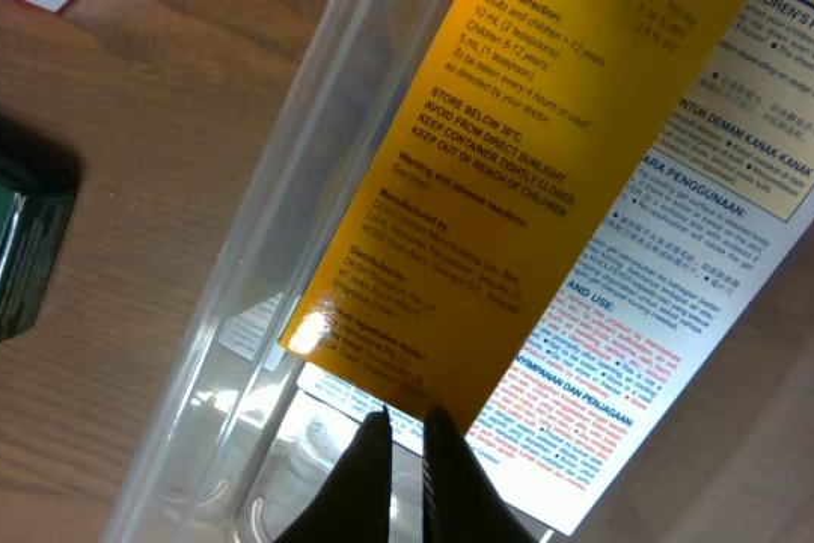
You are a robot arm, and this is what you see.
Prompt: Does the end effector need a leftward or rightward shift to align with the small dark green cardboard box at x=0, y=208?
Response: left

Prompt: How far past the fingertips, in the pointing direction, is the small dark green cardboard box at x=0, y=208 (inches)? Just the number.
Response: 3.3

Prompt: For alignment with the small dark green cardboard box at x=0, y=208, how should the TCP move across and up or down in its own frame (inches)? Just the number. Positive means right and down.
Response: -5.4, -0.9

